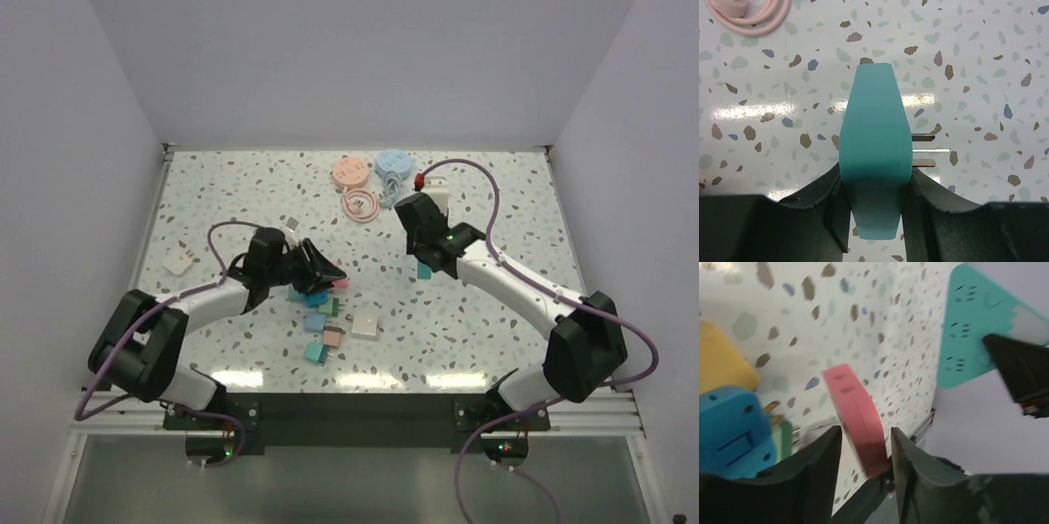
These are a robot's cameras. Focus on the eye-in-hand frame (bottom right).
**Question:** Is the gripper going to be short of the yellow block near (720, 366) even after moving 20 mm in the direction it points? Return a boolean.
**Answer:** false

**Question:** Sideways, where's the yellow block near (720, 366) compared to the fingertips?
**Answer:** About 79 mm left, I think.

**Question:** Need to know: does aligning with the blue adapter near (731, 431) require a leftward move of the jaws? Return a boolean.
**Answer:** true

